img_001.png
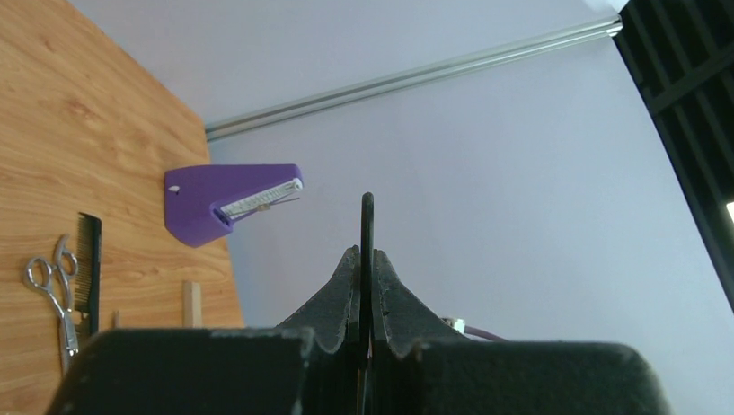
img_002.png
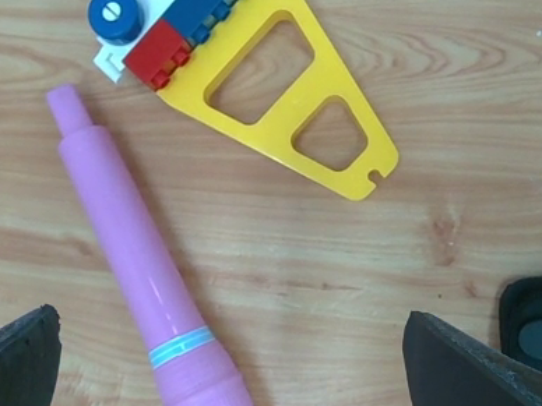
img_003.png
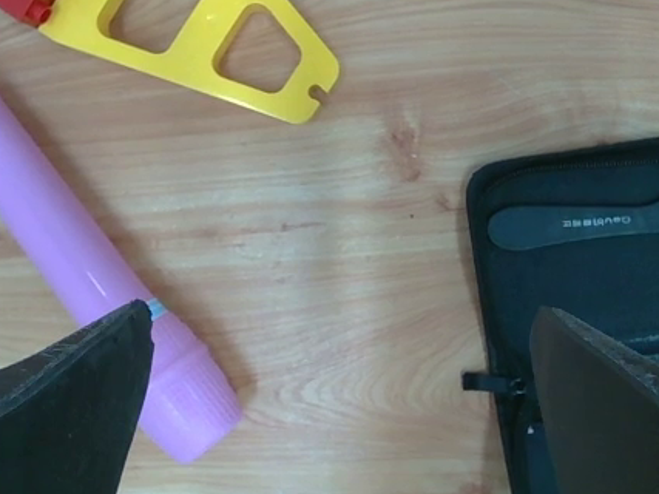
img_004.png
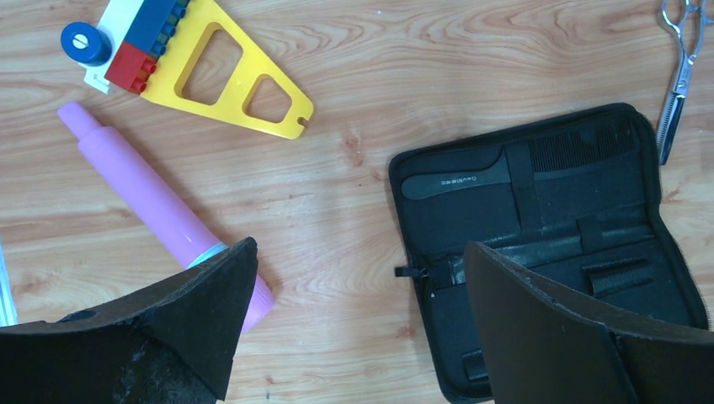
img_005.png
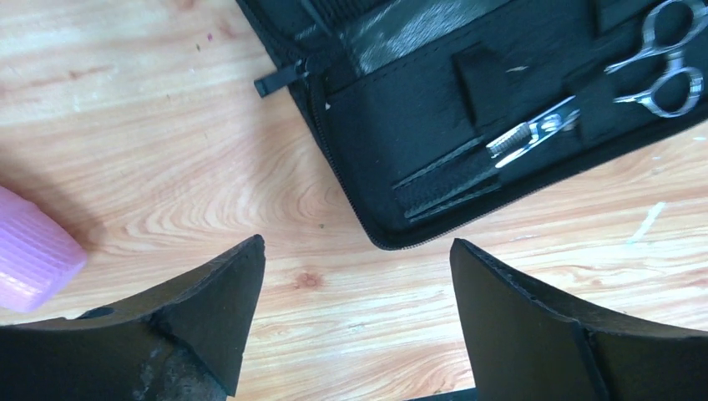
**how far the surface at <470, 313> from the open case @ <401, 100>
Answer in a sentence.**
Between the surface at <470, 313> and the open case @ <401, 100>, the distance is 104 millimetres.

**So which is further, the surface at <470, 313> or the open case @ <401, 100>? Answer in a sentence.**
When the surface at <470, 313> and the open case @ <401, 100> are compared by camera distance, the farther is the open case @ <401, 100>.

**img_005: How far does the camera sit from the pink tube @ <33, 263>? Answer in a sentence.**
The scene depth at the pink tube @ <33, 263> is 170 millimetres.

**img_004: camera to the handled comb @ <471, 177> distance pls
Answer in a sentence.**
From the lens, the handled comb @ <471, 177> is about 308 millimetres away.

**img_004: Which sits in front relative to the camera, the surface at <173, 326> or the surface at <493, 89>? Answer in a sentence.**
Of the surface at <173, 326> and the surface at <493, 89>, nearest the camera position is the surface at <173, 326>.

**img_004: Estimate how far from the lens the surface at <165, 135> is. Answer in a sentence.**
The depth of the surface at <165, 135> is 313 millimetres.

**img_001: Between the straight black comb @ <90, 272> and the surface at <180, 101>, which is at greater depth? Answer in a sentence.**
Comparing the straight black comb @ <90, 272> with the surface at <180, 101>, the object at greater depth is the surface at <180, 101>.

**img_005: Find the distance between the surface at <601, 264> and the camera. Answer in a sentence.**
The distance from the camera to the surface at <601, 264> comes out to 228 millimetres.

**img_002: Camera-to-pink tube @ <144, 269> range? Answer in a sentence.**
The range from the camera to the pink tube @ <144, 269> is 319 millimetres.

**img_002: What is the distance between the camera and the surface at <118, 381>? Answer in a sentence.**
The surface at <118, 381> is at a depth of 348 millimetres.

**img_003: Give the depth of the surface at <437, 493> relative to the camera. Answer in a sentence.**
The surface at <437, 493> lies at roughly 323 millimetres from the camera.

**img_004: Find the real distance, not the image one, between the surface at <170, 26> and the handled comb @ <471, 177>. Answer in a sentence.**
distance from the surface at <170, 26> to the handled comb @ <471, 177> is roughly 265 millimetres

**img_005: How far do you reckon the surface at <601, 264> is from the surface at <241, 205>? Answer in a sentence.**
As the crow flies, the surface at <601, 264> to the surface at <241, 205> is 225 millimetres.

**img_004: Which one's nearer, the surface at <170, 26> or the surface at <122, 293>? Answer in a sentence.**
Checking the surface at <170, 26> against the surface at <122, 293>, the one with less depth is the surface at <170, 26>.

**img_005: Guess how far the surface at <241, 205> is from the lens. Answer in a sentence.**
The surface at <241, 205> is at a depth of 199 millimetres.

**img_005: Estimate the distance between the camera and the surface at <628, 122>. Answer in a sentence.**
Along the camera's viewing axis, the surface at <628, 122> is 182 millimetres out.

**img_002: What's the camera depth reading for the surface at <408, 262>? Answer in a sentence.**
The distance between the lens and the surface at <408, 262> is 328 millimetres.

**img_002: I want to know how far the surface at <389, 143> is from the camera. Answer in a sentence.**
The surface at <389, 143> lies at roughly 321 millimetres from the camera.

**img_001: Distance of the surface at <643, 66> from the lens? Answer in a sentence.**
Seen from the camera, the surface at <643, 66> lies at a depth of 2741 millimetres.

